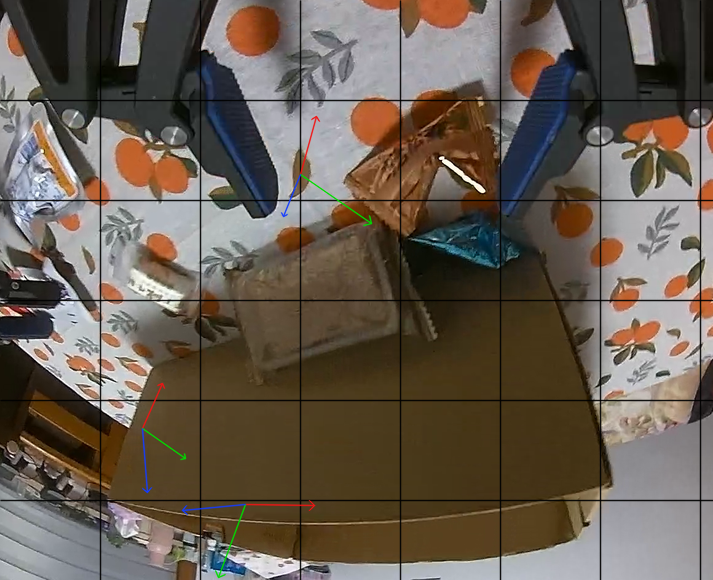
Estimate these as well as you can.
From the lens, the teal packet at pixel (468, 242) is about 6.3 inches away.
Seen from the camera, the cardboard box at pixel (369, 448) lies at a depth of 5.5 inches.
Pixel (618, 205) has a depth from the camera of 6.0 inches.
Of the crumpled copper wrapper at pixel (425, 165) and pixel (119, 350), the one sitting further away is pixel (119, 350).
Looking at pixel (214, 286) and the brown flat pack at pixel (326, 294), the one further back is pixel (214, 286).
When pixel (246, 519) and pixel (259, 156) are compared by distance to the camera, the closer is pixel (259, 156).
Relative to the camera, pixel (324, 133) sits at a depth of 5.7 inches.
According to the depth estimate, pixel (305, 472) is 5.7 inches from the camera.
